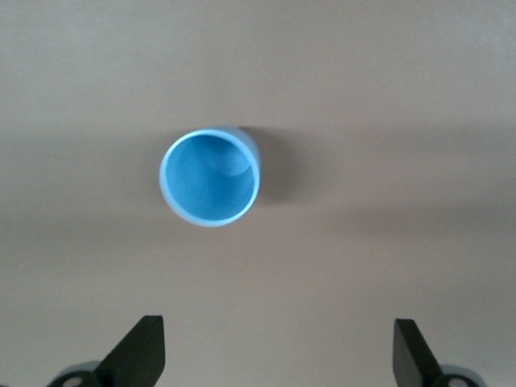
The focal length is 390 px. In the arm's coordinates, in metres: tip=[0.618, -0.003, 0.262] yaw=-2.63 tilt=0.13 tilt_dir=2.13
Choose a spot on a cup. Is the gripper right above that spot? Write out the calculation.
Cup: pixel (209, 171)
Going straight down, the gripper lands at: (293, 178)
Gap right in the image ≈ -0.088 m
Gap up in the image ≈ 0.009 m
Image right, in the arm's axes = (cos(yaw), sin(yaw)) = (cos(-2.63), sin(-2.63)) = (-0.872, -0.490)
Image up, in the arm's axes = (-sin(yaw), cos(yaw)) = (0.490, -0.872)
Move = gap right * image right + gap up * image up = -0.088 * (-0.872, -0.490) + 0.009 * (0.490, -0.872) = (0.081, 0.035) m
New position = tip + move = (0.618, -0.003) + (0.081, 0.035) = (0.699, 0.032) m
Length of the move = sqrt(0.081^2 + 0.035^2) = 0.088 m
Lined up (within 0.02 m)? 0.088 >= 0.02, so no
